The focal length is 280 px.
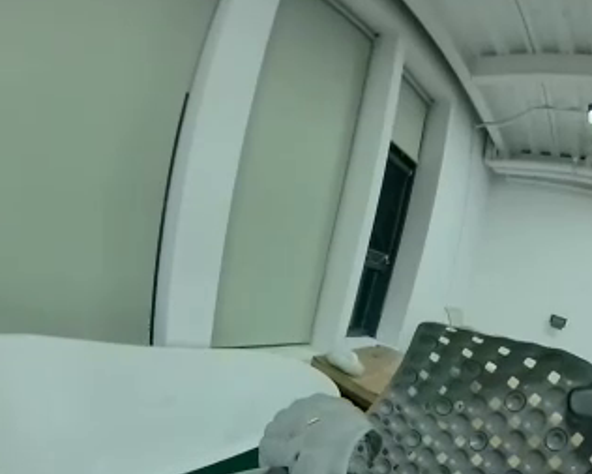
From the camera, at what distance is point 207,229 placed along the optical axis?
116.0 centimetres

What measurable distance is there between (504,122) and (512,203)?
39.52 inches

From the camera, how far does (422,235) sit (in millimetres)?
2431

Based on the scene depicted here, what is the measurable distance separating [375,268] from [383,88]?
4.594ft

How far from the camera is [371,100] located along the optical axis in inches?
75.43

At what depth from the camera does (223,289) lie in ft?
4.60

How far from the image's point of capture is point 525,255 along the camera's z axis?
2898 millimetres

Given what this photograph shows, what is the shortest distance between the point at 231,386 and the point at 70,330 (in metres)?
0.75

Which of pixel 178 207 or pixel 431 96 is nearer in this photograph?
pixel 178 207

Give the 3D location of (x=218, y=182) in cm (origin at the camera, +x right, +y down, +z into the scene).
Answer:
(-31.4, -22.9, 118.2)

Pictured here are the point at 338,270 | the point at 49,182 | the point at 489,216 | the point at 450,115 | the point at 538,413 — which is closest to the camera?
the point at 538,413

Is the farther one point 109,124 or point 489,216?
point 489,216

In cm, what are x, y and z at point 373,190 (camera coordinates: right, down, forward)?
(48.4, -30.6, 181.9)

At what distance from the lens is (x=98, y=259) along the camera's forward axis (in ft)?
3.39

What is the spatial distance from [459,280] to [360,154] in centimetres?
209.5

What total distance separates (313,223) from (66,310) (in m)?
1.38

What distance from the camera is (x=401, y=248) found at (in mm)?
2538

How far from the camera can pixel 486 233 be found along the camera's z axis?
325.9 centimetres

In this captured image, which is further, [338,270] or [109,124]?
[338,270]

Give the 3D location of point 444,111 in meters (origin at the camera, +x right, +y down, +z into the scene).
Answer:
(1.325, -1.212, 2.496)

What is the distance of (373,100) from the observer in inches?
75.09

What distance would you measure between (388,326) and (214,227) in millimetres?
1941

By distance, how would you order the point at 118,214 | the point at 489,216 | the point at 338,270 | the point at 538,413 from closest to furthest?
the point at 538,413, the point at 118,214, the point at 338,270, the point at 489,216
